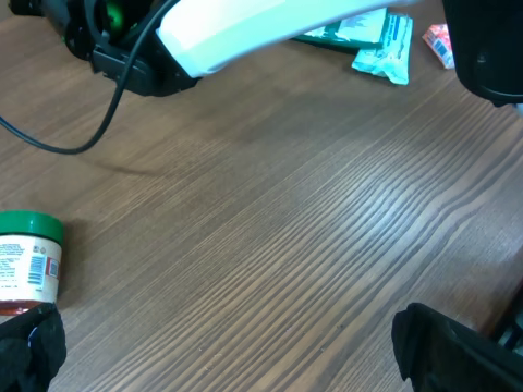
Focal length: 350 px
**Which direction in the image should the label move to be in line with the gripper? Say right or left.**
Right

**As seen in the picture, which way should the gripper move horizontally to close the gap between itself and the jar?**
Left

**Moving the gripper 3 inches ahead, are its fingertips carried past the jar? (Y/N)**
N

